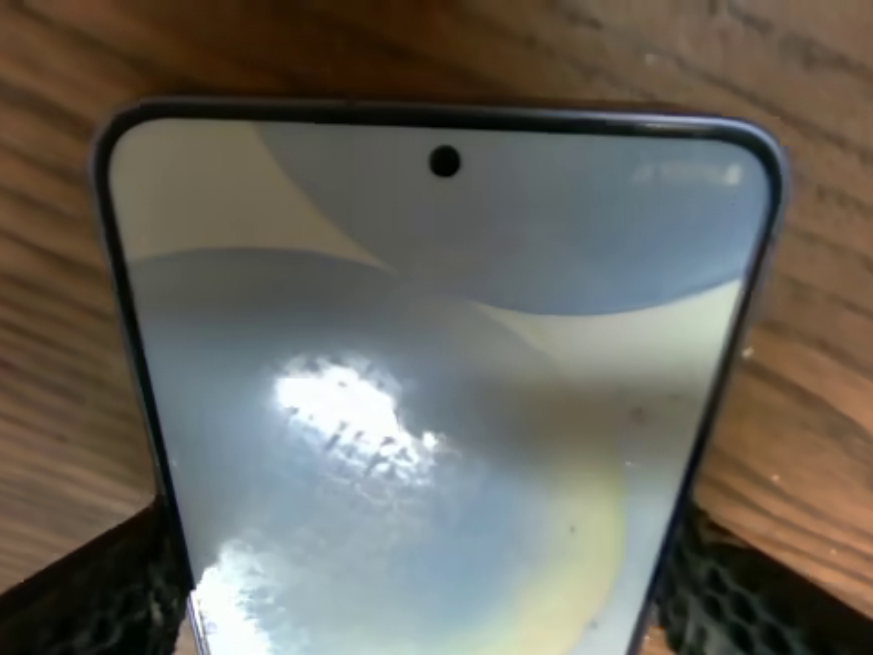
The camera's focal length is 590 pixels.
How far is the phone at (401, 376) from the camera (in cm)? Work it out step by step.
Physical size: about 7.8 cm
Opposite edges: (137, 376), (726, 376)
Size in pixels = 726 - 137 = 589 px
Depth = focal length * physical size / size in pixels = 590 * 7.8 / 589 = 7.8 cm
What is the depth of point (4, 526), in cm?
9.8
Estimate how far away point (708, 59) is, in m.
0.068
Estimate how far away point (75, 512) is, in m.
0.097
